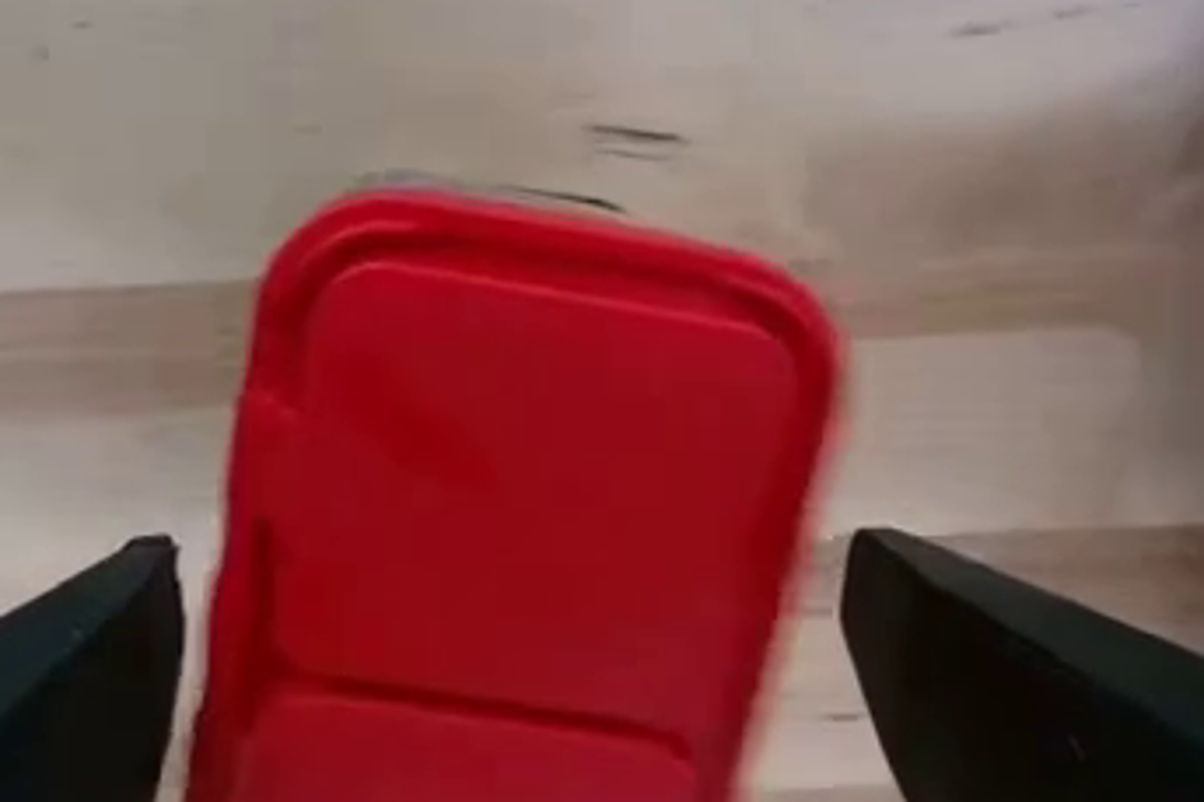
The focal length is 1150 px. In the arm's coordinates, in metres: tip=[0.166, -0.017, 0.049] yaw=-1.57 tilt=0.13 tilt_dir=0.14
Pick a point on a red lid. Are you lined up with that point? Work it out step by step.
Red lid: at (512, 586)
Spot straight below the gripper: (545, 597)
Error right in the image ≈ -0.004 m
Error up in the image ≈ 0.008 m
Image right, in the arm's axes = (cos(yaw), sin(yaw)) = (cos(-1.57), sin(-1.57)) = (0.001, -1.000)
Image up, in the arm's axes = (-sin(yaw), cos(yaw)) = (1.000, 0.001)
Move = error right × image right + error up × image up = -0.004 × (0.001, -1.000) + 0.008 × (1.000, 0.001) = (0.008, 0.004) m
Target = tip + move = (0.166, -0.017) + (0.008, 0.004) = (0.174, -0.013) m
Length of the move = √(0.008² + 0.004²) = 0.009 m
Lined up (within 0.02 m)? 0.009 < 0.02, so yes
